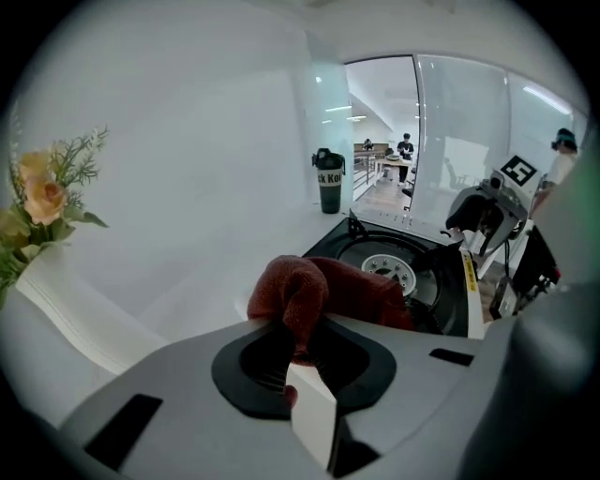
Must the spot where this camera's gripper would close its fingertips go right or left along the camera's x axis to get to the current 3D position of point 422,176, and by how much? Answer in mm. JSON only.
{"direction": "right", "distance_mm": 1444}

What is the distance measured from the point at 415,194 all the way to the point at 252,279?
200.3 centimetres

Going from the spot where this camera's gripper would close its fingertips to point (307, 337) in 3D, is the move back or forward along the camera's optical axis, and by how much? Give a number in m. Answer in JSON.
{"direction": "back", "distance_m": 0.022}

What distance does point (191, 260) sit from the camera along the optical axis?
0.667m

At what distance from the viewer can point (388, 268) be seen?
170mm

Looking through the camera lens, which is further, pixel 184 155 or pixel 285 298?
pixel 184 155

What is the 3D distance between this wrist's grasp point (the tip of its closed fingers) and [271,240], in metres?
0.318

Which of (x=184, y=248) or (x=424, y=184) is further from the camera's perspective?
(x=424, y=184)

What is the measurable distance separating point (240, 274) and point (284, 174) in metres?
0.913

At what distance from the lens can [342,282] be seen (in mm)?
107

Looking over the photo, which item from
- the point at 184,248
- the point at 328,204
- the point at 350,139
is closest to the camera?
the point at 328,204

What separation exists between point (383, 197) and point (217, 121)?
3063 millimetres

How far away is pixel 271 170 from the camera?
0.906 meters

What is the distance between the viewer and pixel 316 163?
408mm

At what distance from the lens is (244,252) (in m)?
0.377

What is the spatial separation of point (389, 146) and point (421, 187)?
2890mm

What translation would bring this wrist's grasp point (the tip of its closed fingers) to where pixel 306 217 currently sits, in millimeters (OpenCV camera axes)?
(16, -140, 381)

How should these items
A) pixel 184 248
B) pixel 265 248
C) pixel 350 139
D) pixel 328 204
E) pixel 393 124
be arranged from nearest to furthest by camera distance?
pixel 265 248 → pixel 328 204 → pixel 184 248 → pixel 350 139 → pixel 393 124

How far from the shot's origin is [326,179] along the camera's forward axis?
0.418 metres

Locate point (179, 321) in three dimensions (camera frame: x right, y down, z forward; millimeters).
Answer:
(-240, 158, 211)

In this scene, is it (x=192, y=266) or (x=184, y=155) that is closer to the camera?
(x=184, y=155)

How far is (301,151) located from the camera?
105.6 centimetres

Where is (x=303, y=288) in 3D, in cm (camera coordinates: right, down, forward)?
(0.3, 3.2, 9.5)

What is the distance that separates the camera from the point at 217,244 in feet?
2.494

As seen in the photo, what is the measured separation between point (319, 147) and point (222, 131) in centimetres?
91.3

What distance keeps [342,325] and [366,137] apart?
4.778 metres

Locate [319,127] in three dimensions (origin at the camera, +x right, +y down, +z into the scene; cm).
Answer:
(18.7, -107.9, 109.7)
